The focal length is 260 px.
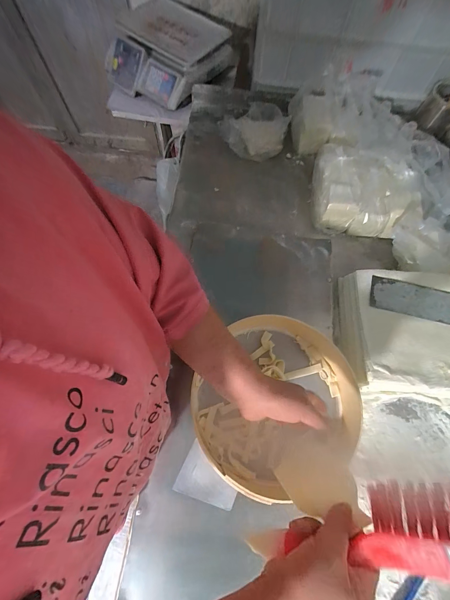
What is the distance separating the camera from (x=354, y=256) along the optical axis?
68.8 centimetres

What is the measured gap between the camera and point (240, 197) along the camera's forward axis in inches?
28.16

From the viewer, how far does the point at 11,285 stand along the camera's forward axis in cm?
14.1

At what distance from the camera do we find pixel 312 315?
595 mm

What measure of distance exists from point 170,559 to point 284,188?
32.21 inches

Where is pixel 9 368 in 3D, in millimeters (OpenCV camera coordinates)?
(-110, 35, 133)

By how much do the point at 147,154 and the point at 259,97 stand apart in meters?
1.04

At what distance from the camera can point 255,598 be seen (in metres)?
0.23

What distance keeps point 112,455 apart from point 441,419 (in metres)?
0.66

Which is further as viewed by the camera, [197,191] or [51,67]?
[51,67]

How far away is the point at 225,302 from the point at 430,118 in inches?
31.67

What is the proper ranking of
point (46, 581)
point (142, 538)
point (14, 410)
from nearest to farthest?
point (14, 410), point (46, 581), point (142, 538)

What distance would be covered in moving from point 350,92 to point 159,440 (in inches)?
38.22

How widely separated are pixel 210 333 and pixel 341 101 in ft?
2.60

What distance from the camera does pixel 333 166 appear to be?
66.0 centimetres

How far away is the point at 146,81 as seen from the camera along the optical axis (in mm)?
669

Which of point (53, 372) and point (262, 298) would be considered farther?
point (262, 298)

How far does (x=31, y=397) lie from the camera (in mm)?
146

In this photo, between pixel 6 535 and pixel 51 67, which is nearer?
pixel 6 535

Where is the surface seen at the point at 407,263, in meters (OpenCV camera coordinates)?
(0.435, -0.086, 0.621)

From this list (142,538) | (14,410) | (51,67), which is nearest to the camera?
(14,410)

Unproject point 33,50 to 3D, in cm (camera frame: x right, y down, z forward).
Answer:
(-95.2, -124.4, 129.8)

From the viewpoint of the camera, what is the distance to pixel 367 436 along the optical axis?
0.53 meters
